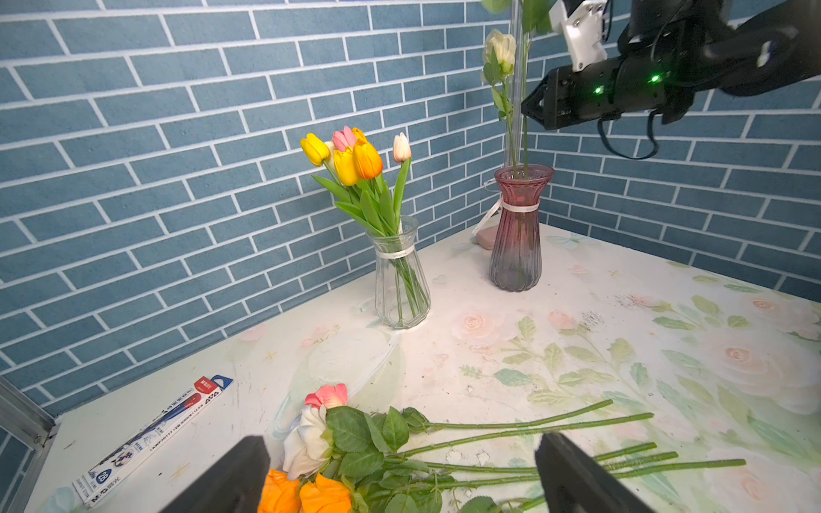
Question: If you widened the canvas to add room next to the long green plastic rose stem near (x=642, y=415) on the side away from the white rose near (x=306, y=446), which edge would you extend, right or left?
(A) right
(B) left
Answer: (A) right

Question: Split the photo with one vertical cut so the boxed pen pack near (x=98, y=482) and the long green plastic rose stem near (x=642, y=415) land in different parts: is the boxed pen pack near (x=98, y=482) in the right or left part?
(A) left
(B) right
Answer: (A) left

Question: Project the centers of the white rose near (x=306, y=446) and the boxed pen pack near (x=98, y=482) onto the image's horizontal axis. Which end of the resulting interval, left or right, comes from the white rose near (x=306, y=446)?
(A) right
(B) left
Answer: (A) right

